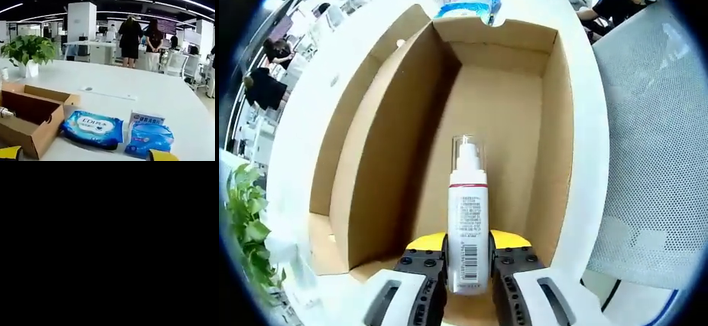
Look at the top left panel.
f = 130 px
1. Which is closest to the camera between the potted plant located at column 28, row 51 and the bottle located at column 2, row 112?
the bottle
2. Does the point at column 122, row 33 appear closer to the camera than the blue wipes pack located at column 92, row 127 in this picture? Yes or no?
no
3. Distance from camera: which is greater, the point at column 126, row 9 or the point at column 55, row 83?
the point at column 126, row 9
